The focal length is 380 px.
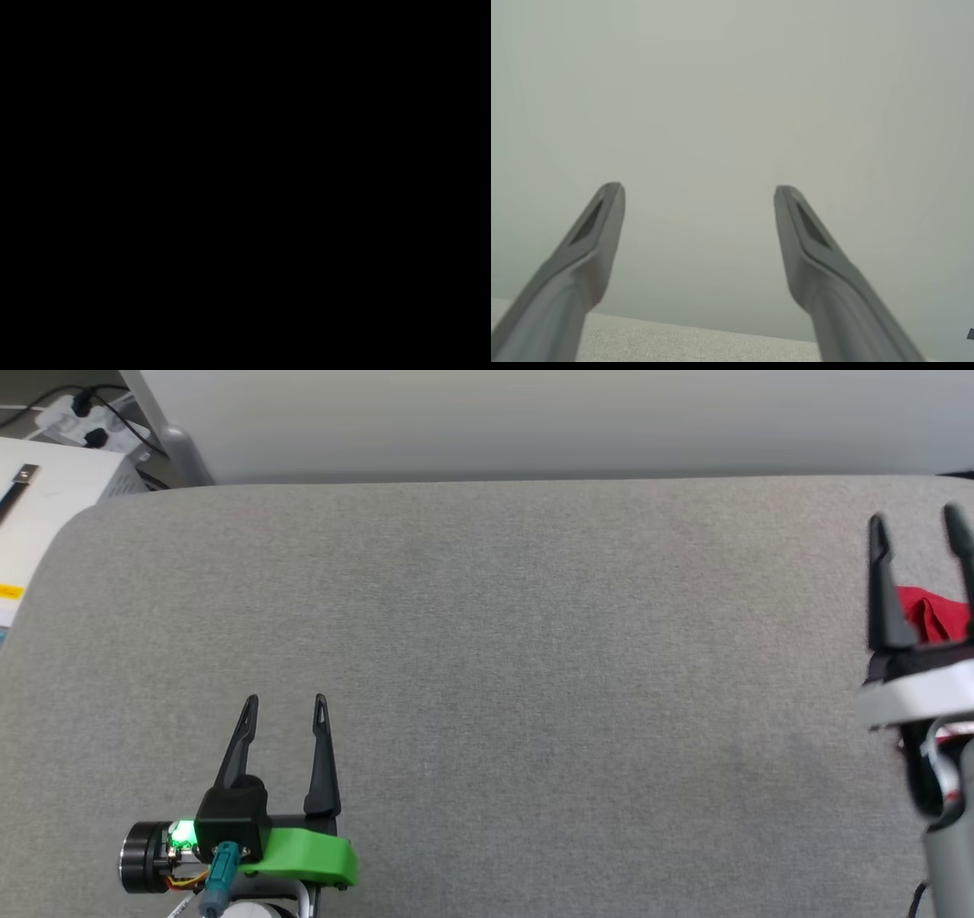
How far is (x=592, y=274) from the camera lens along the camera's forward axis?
0.080 m

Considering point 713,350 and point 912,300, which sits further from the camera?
point 912,300

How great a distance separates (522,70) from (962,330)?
777mm

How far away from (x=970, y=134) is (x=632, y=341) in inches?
19.36

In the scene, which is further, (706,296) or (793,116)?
(706,296)

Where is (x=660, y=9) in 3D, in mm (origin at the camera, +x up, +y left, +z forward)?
(236, 99, 499)

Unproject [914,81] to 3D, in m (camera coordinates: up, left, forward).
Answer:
(0.128, -0.232, 0.509)

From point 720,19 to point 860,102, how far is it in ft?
0.709

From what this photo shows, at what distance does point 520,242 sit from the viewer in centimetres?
62.6

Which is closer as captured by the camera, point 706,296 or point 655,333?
point 655,333

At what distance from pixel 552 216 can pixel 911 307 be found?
582 mm

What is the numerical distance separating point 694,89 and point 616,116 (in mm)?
125

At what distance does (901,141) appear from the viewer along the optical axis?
53.3cm

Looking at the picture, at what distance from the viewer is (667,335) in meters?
0.435

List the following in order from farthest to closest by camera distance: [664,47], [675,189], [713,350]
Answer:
[675,189]
[664,47]
[713,350]

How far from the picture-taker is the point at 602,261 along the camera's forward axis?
8.3 centimetres

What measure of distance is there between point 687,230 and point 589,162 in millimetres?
188

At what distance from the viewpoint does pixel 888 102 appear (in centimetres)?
51.8

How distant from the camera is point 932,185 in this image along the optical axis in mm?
549

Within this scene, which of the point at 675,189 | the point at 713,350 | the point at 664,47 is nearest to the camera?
the point at 713,350

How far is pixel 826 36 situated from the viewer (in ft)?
1.633

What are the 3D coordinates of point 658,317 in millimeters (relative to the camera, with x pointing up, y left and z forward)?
(-231, 126, 642)

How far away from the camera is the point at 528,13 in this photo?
51.0 cm
